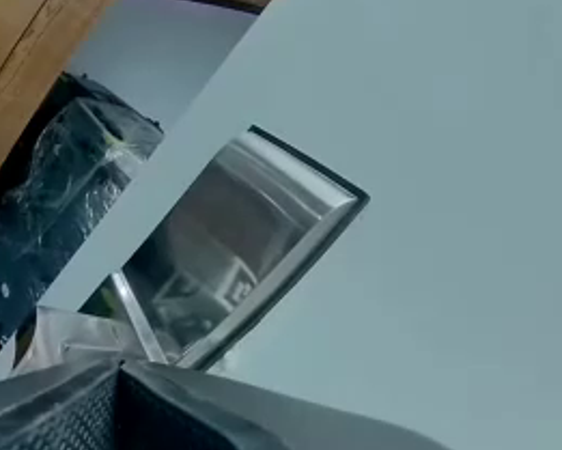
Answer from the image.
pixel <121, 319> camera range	14.1cm
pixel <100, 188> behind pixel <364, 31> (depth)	58.7cm
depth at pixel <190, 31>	201.1cm
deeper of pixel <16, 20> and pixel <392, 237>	Pixel <16, 20>
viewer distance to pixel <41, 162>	81.4cm
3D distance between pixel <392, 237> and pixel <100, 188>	79.6cm
